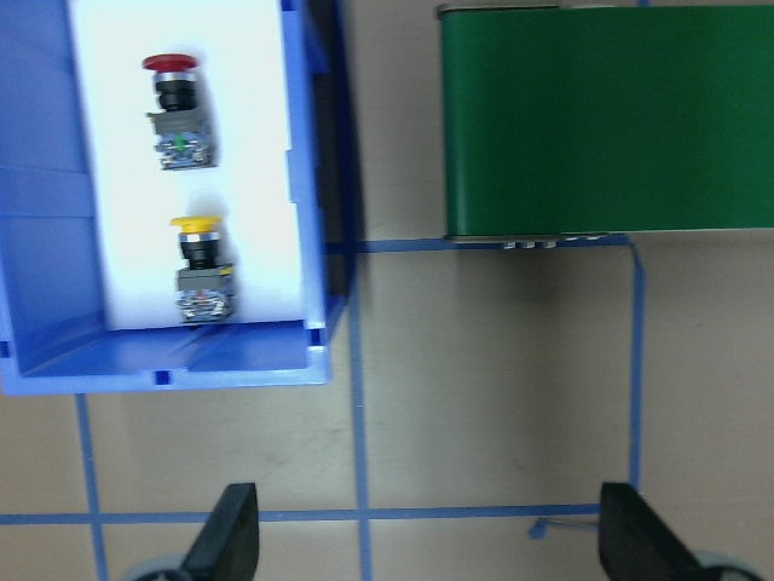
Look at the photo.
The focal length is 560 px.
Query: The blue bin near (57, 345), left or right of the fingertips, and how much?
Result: 23.9cm to the left.
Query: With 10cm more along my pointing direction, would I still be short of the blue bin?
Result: Yes.
